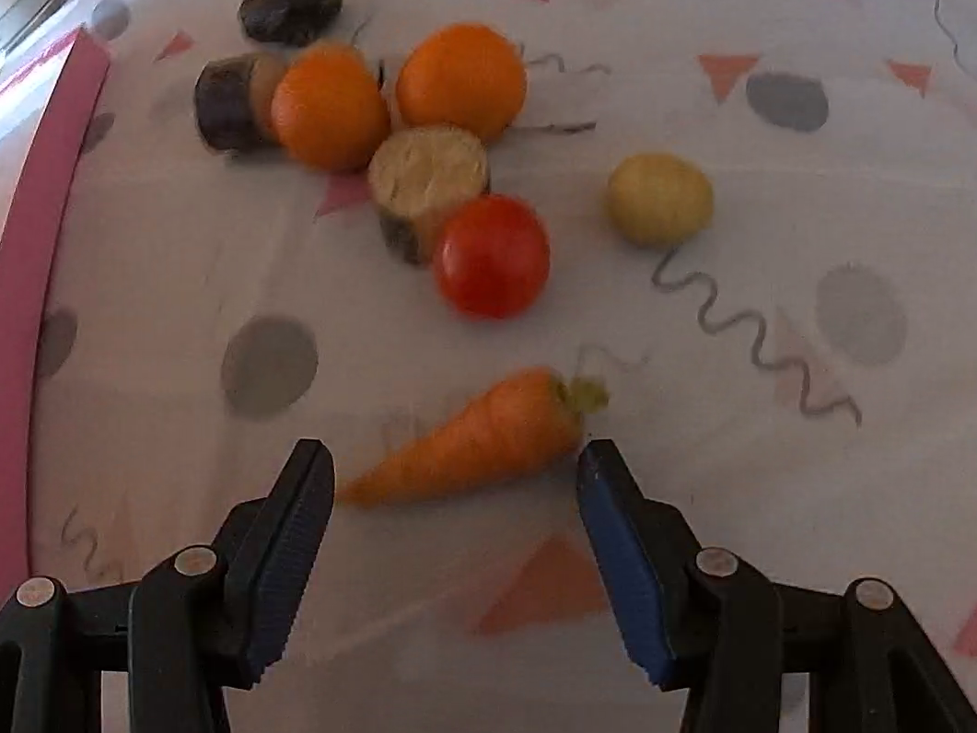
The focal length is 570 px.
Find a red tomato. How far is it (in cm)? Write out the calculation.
Pixel: (494, 245)
Endpoints: (479, 316), (506, 197)
Apparent span = sqrt((506 - 479)^2 + (316 - 197)^2) = 122 px
Actual span: about 3.0 cm
Depth = focal length * actual span / apparent span = 570 * 3.0 / 122 = 14.0 cm
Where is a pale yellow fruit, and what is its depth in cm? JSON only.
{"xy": [657, 195], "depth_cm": 13.4}
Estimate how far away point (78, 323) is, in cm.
17.9
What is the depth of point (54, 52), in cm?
25.4
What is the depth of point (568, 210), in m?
0.159
